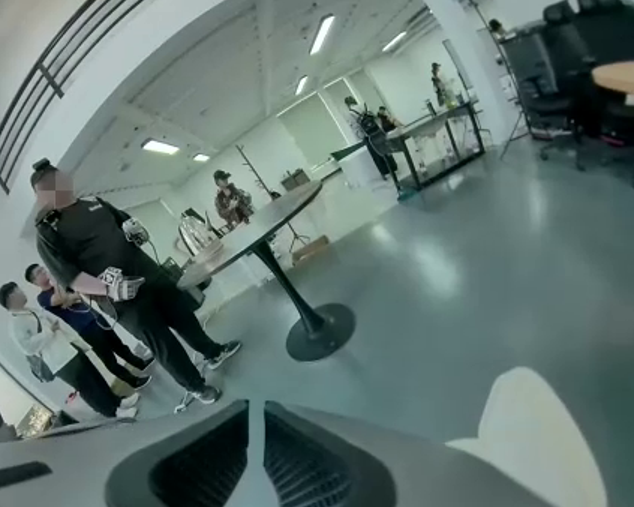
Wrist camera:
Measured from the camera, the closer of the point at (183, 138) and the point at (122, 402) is the point at (122, 402).
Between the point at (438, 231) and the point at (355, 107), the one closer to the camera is the point at (438, 231).
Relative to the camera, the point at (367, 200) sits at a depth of one hundred ninety-six centimetres.
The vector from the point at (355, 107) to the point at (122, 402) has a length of two hundred eighty-seven centimetres.
